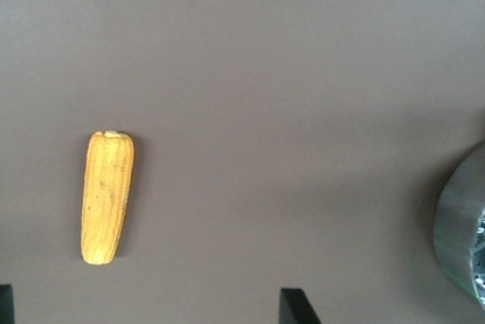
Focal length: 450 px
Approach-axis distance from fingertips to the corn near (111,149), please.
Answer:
Estimated 325 mm.
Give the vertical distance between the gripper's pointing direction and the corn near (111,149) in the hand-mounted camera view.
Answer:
6 mm up in the wrist view.
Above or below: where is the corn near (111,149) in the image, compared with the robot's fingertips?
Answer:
In the image, the corn near (111,149) is above the robot's fingertips.
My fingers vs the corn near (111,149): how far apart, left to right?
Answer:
Approximately 60 mm to the left.
